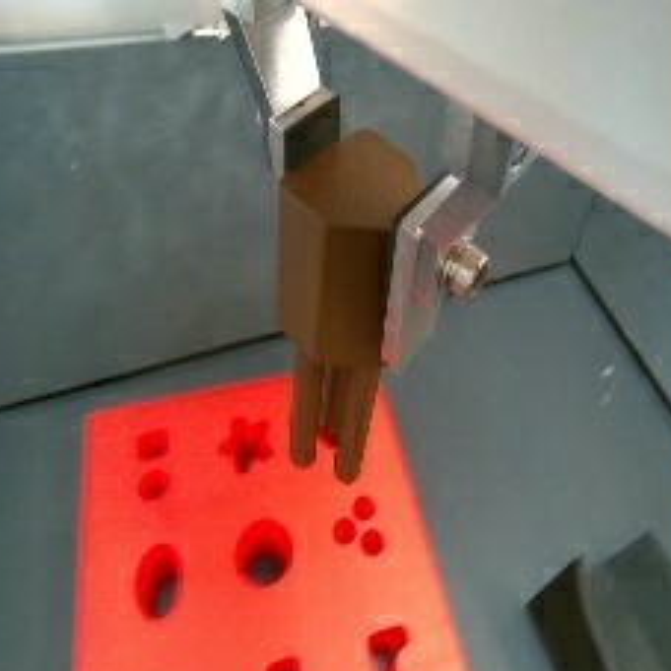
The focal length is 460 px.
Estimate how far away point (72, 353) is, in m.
0.402
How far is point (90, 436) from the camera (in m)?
0.338
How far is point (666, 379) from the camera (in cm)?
46.5
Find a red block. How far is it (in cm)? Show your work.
Pixel: (249, 592)
Opposite edges: (78, 566), (436, 566)
Size in pixels = 436 − 78 = 358 px
Physical size ≈ 23.5 cm
Distance from the camera = focal length × physical size / size in pixels = 460 × 23.5 / 358 = 30.2 cm
